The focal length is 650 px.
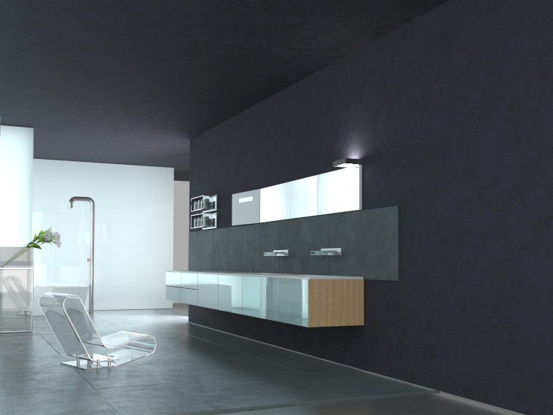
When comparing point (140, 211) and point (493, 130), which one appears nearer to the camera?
point (493, 130)

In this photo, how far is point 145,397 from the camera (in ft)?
19.1

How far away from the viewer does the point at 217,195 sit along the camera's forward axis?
470 inches

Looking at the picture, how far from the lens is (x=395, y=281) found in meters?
7.00

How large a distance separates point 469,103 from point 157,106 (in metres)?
5.89

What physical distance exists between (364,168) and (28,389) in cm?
437

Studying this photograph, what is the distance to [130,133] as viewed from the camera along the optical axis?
12751 millimetres

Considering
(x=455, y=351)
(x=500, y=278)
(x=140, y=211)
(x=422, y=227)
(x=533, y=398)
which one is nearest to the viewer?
(x=533, y=398)

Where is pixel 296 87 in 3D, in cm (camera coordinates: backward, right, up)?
(-927, 27, 169)

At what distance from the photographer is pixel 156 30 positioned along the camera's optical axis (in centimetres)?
715

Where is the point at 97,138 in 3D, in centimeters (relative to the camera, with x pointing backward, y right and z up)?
(-1325, -368, 143)

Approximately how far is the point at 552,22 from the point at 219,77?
4.72 m

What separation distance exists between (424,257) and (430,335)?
79 cm

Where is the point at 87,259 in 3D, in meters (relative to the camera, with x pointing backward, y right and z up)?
(-16.11, -4.80, -1.31)

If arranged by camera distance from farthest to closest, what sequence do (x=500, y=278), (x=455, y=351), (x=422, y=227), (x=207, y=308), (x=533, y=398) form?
1. (x=207, y=308)
2. (x=422, y=227)
3. (x=455, y=351)
4. (x=500, y=278)
5. (x=533, y=398)

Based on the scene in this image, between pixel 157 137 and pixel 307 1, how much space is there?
7332 millimetres

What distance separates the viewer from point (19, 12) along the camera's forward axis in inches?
260

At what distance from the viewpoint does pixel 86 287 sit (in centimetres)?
1490

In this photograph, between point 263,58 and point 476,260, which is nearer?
point 476,260

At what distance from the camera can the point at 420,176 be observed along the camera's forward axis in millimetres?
6714

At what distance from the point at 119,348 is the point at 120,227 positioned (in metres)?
7.86

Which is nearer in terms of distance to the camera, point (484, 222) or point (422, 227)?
point (484, 222)

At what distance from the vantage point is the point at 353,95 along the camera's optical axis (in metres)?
7.91
